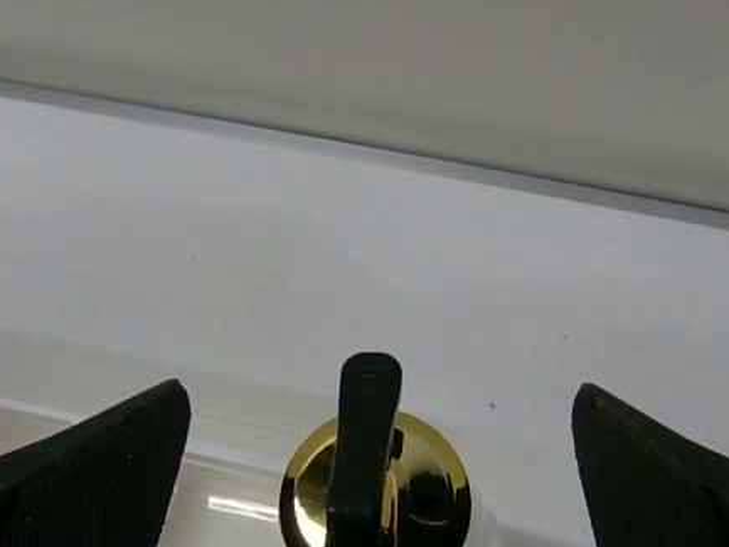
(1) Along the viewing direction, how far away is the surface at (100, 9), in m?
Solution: 0.463
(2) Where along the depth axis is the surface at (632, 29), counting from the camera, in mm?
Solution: 353
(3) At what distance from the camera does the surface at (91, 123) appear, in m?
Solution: 0.524
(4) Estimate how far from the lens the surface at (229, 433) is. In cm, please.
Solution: 39.3
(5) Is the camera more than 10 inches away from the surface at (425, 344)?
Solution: yes
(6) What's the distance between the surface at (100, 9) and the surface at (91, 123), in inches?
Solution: 3.7
